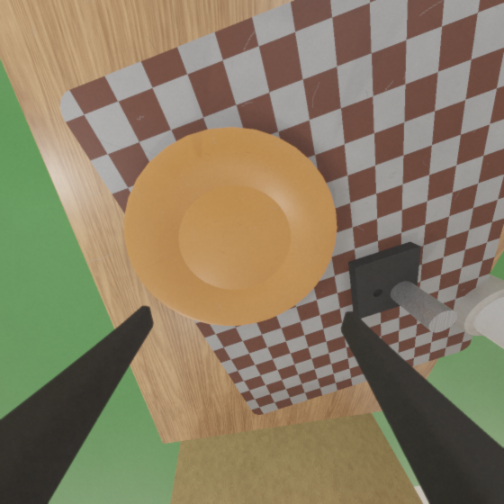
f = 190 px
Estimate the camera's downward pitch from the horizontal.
64 deg
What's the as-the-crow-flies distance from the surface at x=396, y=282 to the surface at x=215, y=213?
22.9 cm
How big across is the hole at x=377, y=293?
1.2 cm
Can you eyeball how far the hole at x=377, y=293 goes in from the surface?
0.5 cm
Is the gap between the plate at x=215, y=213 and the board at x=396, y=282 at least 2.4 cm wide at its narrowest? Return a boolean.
True
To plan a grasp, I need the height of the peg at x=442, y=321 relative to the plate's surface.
5.2 cm
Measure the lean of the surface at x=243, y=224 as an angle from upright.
90 deg
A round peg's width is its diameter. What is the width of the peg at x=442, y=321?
3.0 cm
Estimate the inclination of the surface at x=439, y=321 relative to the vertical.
90 deg
